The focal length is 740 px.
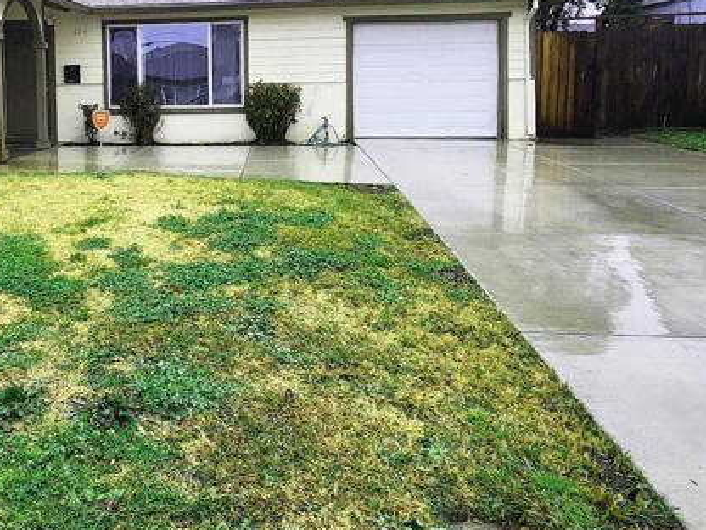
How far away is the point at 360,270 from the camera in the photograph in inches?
190

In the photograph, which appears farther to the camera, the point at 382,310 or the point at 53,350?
the point at 382,310

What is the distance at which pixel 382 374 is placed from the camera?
3346 mm

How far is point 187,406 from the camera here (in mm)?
2865

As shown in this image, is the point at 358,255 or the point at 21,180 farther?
the point at 21,180

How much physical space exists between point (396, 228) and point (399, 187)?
7.02ft

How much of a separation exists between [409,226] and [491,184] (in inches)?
105

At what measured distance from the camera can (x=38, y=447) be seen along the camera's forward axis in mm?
2462

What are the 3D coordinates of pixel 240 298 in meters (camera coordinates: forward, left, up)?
(4.16, 0.64, -0.18)

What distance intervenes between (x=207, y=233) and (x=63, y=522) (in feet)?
11.7

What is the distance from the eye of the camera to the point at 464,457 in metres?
2.76

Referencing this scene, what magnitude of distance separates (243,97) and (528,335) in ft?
30.5

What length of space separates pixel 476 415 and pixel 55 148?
10.0 meters

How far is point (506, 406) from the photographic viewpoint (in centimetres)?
316

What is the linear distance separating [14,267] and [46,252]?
0.41 m

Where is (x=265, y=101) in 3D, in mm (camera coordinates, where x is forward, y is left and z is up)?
(12017, 1431, 2699)

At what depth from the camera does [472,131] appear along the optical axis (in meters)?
13.1

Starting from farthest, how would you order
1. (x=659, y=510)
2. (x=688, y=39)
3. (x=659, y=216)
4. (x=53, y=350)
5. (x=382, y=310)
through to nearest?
1. (x=688, y=39)
2. (x=659, y=216)
3. (x=382, y=310)
4. (x=53, y=350)
5. (x=659, y=510)

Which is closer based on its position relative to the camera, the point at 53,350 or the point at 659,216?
the point at 53,350

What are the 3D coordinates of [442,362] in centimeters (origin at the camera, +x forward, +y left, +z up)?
(353, -35, -40)

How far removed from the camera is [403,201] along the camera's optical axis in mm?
7363

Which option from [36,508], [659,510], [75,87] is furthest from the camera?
[75,87]

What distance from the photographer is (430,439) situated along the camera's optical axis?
2.85m
